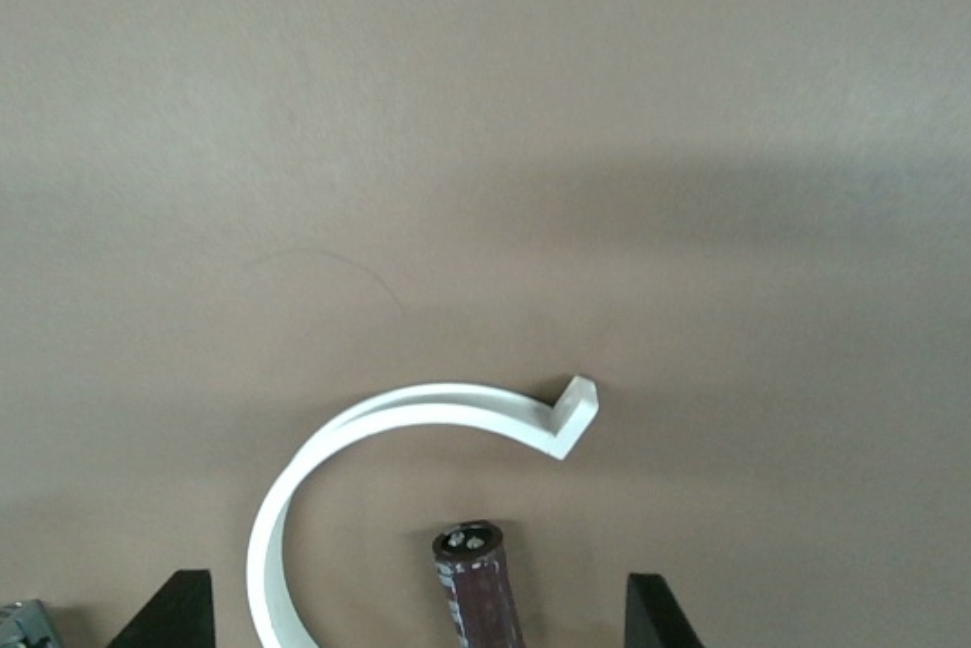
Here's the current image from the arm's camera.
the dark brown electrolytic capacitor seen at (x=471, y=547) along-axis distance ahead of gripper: 4 inches
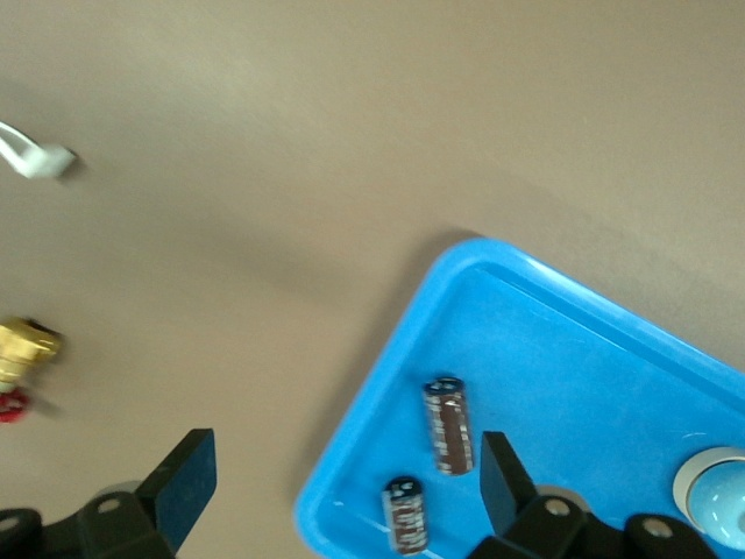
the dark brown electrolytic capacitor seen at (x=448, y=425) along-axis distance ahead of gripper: 5 inches
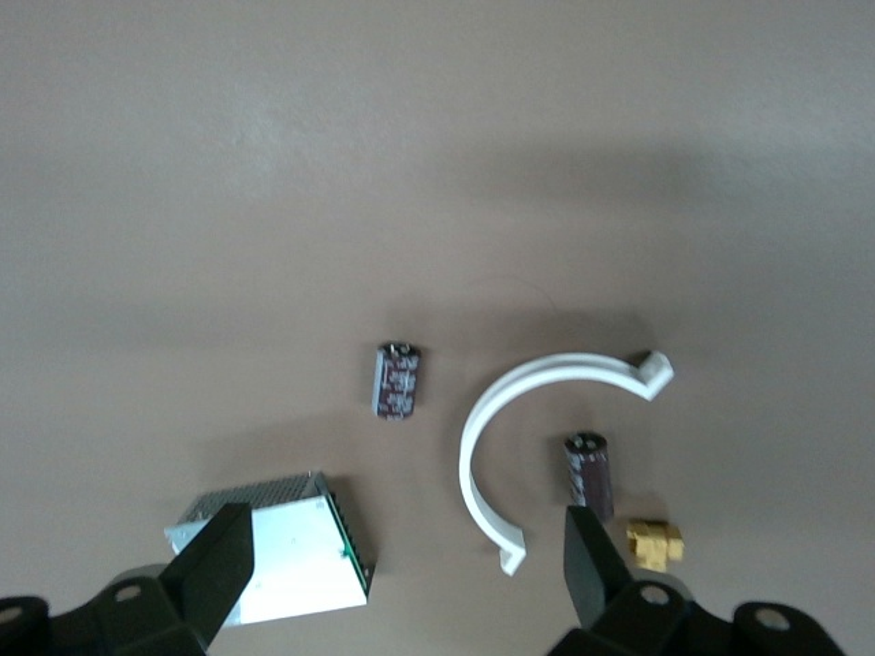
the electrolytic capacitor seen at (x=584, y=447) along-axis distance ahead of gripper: 8 inches
